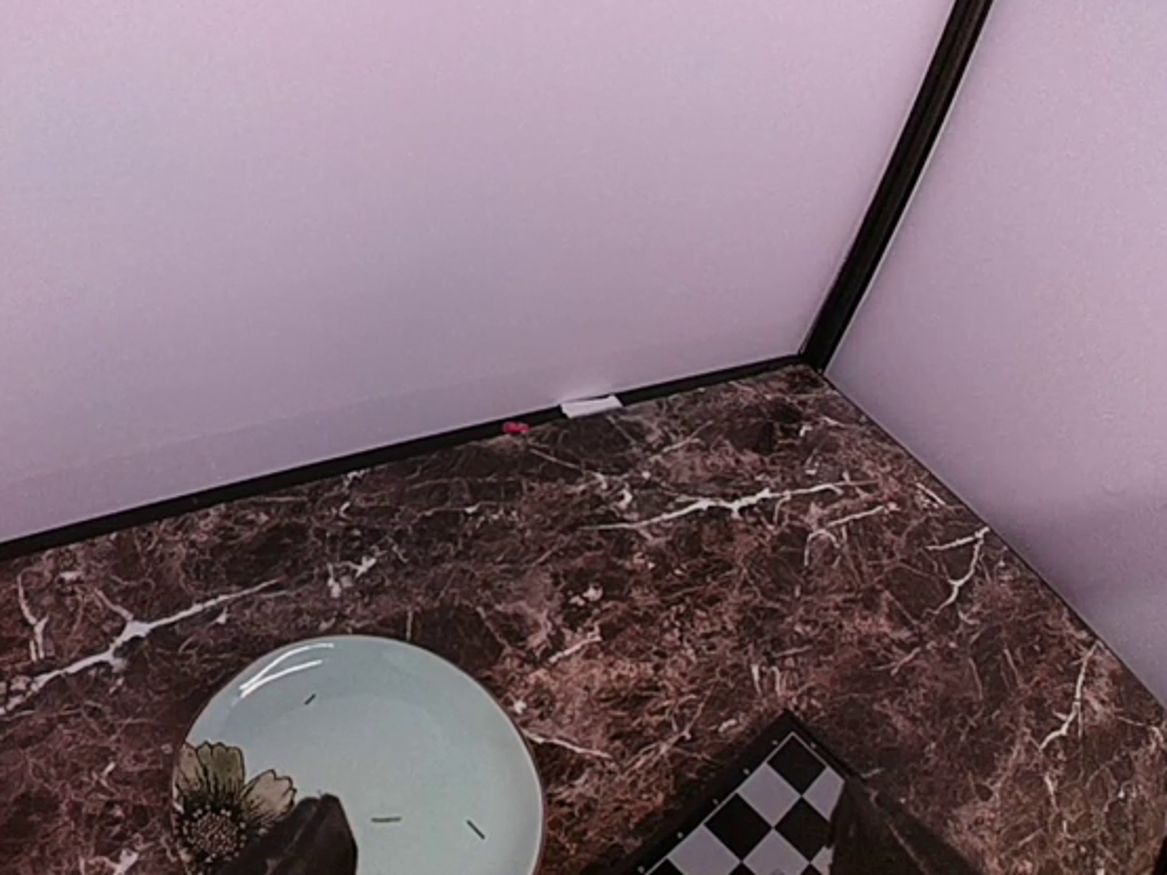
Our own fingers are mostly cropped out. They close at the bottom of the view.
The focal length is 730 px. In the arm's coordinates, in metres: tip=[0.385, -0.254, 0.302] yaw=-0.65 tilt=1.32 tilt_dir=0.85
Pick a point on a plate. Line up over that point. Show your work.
Plate: at (367, 722)
Where the gripper would land: below the picture
Gap right in the picture ~ -0.056 m
Gap up in the picture ~ 0.162 m
Picture right, in the arm's axes = (cos(yaw), sin(yaw)) = (cos(-0.65), sin(-0.65)) = (0.796, -0.605)
Picture up, in the arm's axes = (-sin(yaw), cos(yaw)) = (0.605, 0.796)
Move = gap right * picture right + gap up * picture up = -0.056 * (0.796, -0.605) + 0.162 * (0.605, 0.796) = (0.053, 0.163) m
Goal = tip + move = (0.385, -0.254) + (0.053, 0.163) = (0.438, -0.091) m
Distance to move = sqrt(0.053**2 + 0.163**2) = 0.171 m
Lined up already (within 0.02 m)? 0.171 >= 0.02, so no
